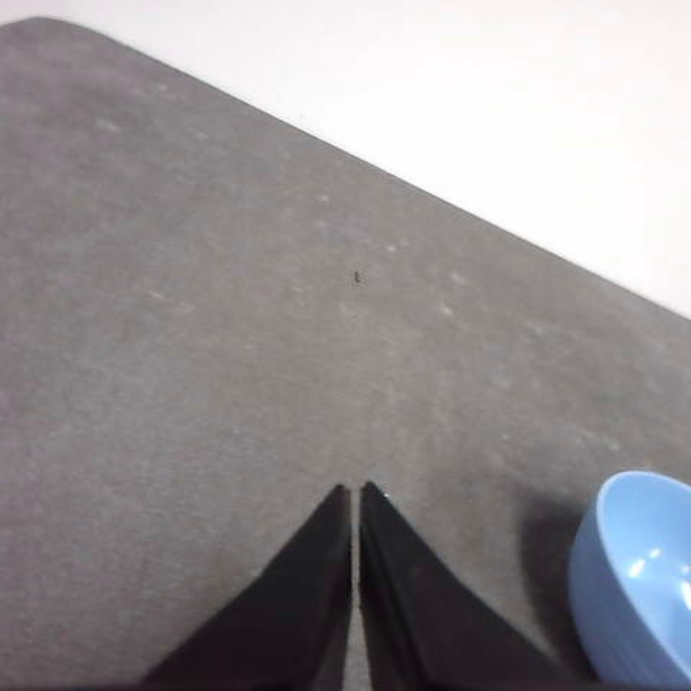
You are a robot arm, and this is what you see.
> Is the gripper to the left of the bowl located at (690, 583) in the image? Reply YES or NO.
YES
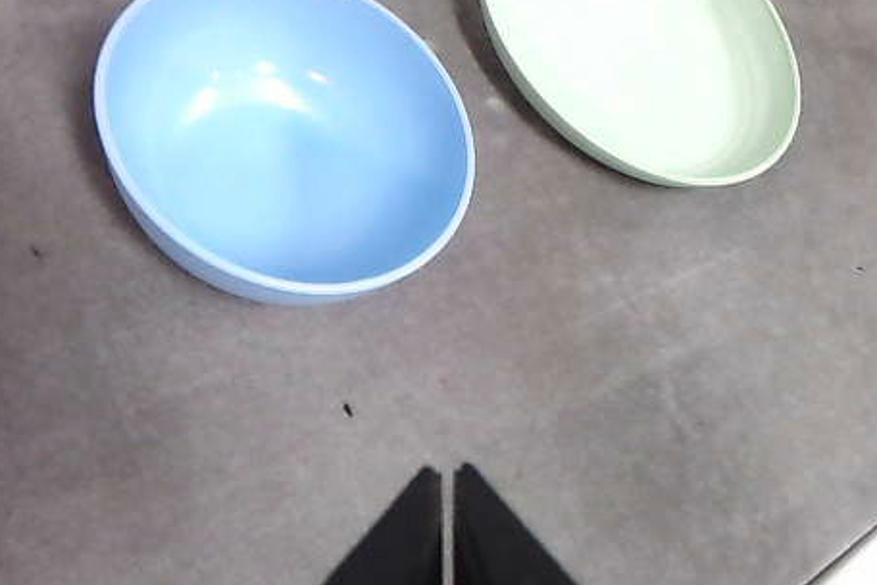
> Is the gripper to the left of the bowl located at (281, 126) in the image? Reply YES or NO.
NO
